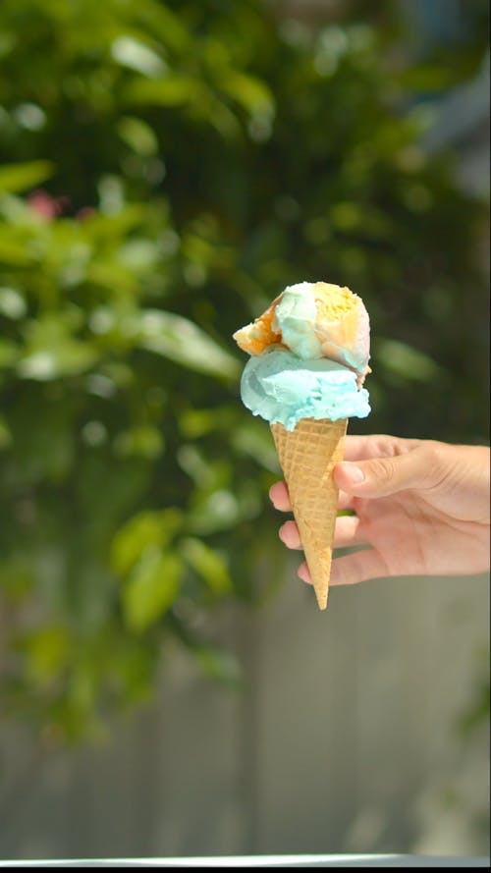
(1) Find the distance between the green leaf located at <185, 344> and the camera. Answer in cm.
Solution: 152.3 cm
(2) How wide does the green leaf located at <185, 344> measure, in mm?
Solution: 40 mm
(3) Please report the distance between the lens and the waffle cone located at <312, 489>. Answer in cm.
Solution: 93.1 cm
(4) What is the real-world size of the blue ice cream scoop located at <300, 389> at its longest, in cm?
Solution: 6.9 cm
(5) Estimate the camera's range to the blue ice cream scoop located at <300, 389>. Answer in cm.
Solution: 87.9 cm
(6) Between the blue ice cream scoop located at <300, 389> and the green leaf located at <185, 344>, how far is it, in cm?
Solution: 65.3 cm
